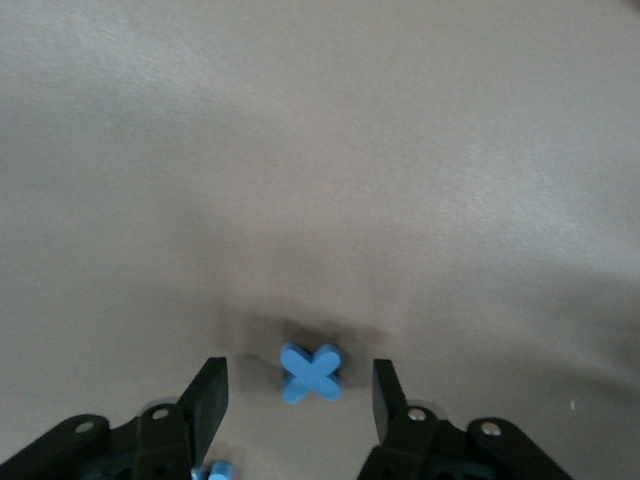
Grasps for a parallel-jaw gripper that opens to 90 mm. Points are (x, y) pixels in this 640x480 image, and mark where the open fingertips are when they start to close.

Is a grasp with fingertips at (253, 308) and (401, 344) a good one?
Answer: No

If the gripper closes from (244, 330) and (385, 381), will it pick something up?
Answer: Yes

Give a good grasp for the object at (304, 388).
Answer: [[258, 370], [364, 370]]

